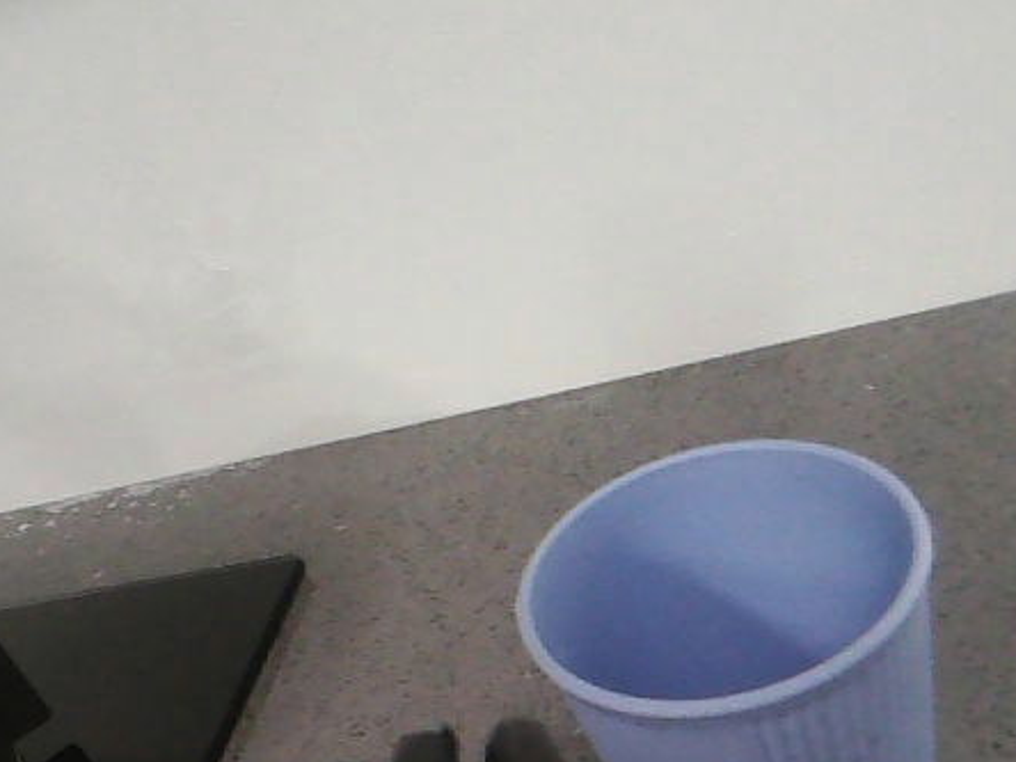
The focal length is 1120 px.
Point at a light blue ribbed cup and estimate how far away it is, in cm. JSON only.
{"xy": [724, 609], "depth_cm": 26.6}
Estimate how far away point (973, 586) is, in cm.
34.0
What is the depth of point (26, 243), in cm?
53.8
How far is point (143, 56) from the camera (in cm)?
47.2
